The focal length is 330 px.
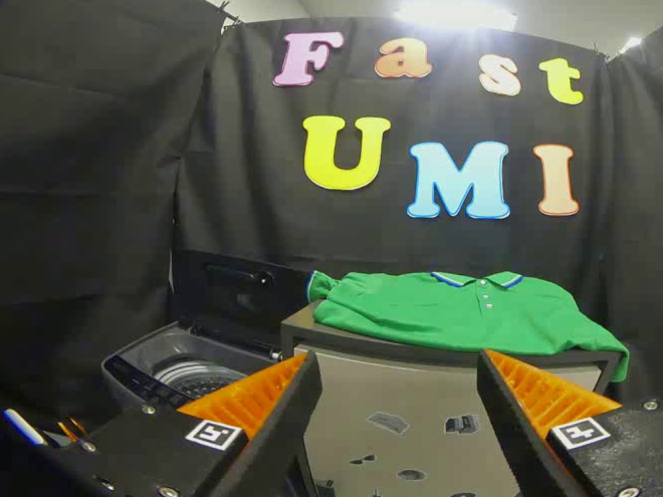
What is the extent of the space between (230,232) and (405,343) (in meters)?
0.980

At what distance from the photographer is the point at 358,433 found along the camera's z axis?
0.346 meters

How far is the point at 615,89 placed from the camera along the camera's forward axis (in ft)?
2.555

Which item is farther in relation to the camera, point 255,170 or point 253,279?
point 255,170

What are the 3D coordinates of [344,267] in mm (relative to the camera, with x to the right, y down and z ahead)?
(42, 76, 1139)

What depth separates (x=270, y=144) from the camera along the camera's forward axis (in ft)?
3.795

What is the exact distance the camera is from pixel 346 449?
359 millimetres

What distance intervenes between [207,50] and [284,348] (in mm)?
1412

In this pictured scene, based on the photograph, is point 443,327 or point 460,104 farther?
point 460,104

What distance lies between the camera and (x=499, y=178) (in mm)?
990

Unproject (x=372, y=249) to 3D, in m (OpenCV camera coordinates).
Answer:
(0.139, 0.005, 1.126)

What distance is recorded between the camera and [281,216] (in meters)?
1.162

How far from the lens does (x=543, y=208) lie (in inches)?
37.24

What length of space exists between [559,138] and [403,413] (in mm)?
1156

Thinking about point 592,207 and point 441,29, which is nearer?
point 592,207

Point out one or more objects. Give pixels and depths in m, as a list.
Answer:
- washing machine (182, 371): 0.666 m
- grey cabinet (408, 437): 0.324 m
- green polo shirt (458, 310): 0.391 m

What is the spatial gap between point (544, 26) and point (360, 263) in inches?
117.61

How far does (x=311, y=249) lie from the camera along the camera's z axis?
1.155 metres
